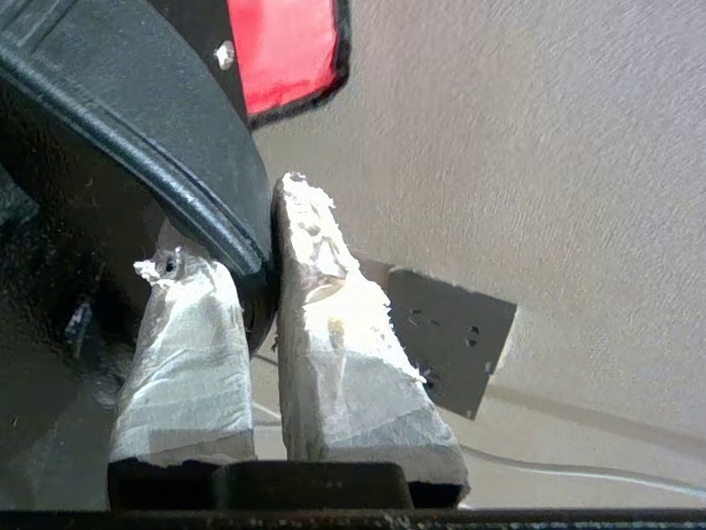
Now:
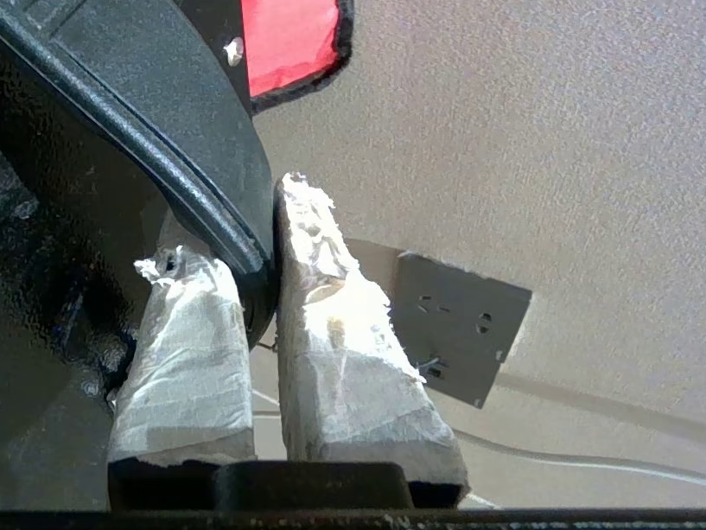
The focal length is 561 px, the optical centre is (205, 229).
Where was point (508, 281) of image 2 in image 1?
[494, 295]
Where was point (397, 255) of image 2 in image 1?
[388, 270]
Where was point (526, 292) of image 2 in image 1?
[511, 306]
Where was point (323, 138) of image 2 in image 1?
[316, 157]
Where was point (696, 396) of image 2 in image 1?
[675, 406]
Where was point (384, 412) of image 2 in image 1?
on the gripper
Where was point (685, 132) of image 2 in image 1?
[651, 155]
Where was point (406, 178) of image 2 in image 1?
[395, 195]
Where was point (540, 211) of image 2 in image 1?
[521, 227]
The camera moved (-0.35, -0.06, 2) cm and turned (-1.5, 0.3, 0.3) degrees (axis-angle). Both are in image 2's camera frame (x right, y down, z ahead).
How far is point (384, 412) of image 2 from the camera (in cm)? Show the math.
In image 1: it moves with the camera, so can't triangulate
Depth ~ 7.4 cm
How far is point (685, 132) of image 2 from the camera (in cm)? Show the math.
In image 1: (651, 155)
Lens distortion: small
Corrected for the turn = (651, 155) rotated by (1.5, -0.3, -0.3) degrees = (647, 138)
Parallax in x = 647 - 685 = -38 px
Pixels from centre = 647 - 205 = 442 px
Depth = (focal length * move right - pixels from centre * move ahead) / parallax = (561 * (-0.35) - 442 * 2) / (-38) = (-196.35 - 884) / (-38) = -1080.35 / (-38) = 28.4 cm
